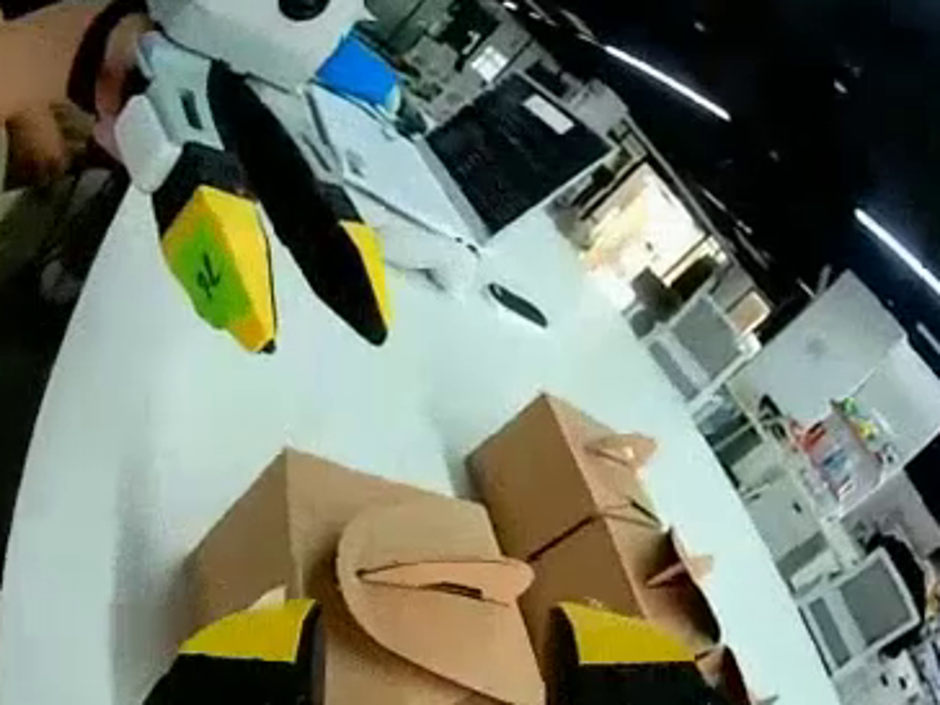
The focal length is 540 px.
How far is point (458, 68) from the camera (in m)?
5.192
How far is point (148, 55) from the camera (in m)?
0.156
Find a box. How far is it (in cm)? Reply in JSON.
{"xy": [556, 468], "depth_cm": 33.2}
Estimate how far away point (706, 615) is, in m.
0.277
